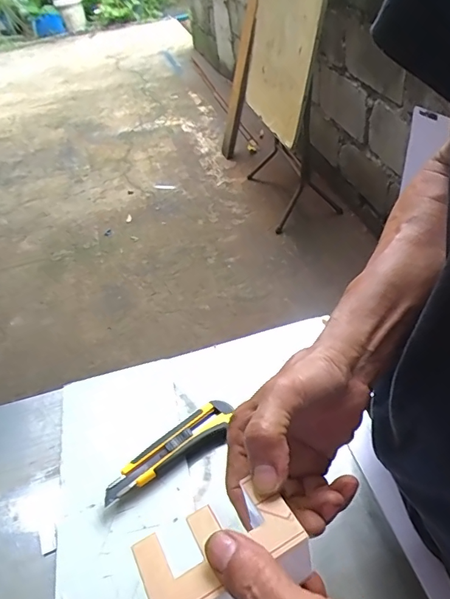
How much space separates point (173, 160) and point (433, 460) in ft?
7.911

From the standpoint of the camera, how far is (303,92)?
1.550m

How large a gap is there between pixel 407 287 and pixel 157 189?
6.770 feet

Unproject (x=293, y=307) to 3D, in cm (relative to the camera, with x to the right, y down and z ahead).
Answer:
(25.5, 2.8, 167.0)

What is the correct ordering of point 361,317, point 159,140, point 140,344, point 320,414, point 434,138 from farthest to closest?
point 159,140 > point 140,344 > point 434,138 > point 361,317 > point 320,414

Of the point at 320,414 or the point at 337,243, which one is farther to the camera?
the point at 337,243

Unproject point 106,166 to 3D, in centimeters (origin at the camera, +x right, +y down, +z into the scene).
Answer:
(-65.7, -74.1, 248.6)

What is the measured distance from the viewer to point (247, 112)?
258.0cm

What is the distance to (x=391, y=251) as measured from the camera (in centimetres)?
36.5

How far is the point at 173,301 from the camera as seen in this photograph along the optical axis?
171.0 cm

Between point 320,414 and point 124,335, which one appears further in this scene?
point 124,335

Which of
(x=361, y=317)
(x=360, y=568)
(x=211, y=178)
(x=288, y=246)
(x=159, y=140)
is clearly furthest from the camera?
(x=159, y=140)

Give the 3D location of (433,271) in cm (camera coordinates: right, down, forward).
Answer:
(16.4, -2.2, 35.2)

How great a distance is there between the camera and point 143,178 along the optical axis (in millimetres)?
2403

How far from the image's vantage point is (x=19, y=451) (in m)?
0.527

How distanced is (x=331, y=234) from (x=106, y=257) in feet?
3.230

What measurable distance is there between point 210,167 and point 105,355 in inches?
50.92

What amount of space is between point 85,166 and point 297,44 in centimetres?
142.8

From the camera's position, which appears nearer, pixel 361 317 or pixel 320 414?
pixel 320 414

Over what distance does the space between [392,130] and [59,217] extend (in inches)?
60.41

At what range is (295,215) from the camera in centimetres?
191.2

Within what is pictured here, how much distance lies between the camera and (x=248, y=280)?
5.660 feet

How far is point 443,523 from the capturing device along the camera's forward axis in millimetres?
290
